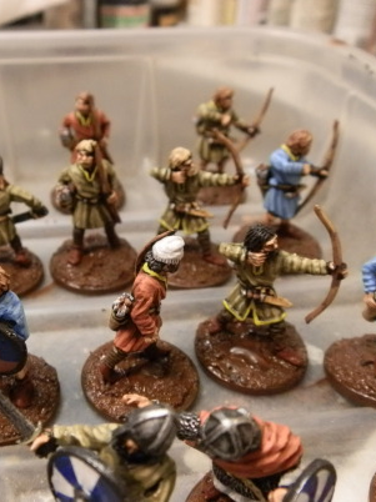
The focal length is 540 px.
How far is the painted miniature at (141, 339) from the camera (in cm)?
10.7
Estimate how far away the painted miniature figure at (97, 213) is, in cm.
14.2
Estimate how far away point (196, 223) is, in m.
0.131
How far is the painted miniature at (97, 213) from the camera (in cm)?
14.2
